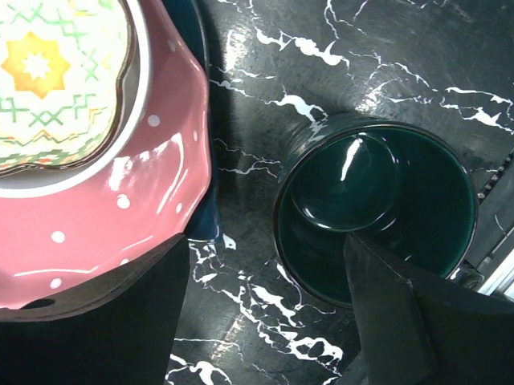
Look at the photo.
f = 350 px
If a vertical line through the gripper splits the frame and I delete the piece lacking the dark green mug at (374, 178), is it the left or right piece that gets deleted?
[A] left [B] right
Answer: A
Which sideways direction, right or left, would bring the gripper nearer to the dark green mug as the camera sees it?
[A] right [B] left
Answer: A
